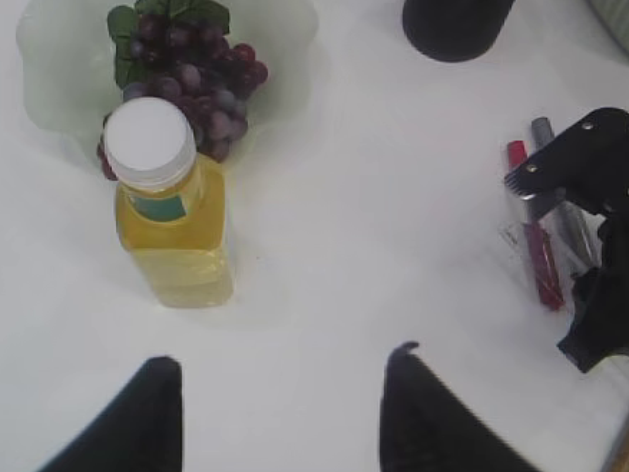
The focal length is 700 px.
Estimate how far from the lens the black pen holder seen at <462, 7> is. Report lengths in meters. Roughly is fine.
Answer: 0.51
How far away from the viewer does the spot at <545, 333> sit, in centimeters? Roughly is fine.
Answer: 50
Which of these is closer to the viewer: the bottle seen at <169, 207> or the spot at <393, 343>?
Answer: bottle seen at <169, 207>
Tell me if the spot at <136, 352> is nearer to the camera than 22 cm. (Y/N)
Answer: N
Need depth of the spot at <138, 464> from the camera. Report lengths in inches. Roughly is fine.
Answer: 3
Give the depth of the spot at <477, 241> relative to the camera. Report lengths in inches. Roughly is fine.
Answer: 20
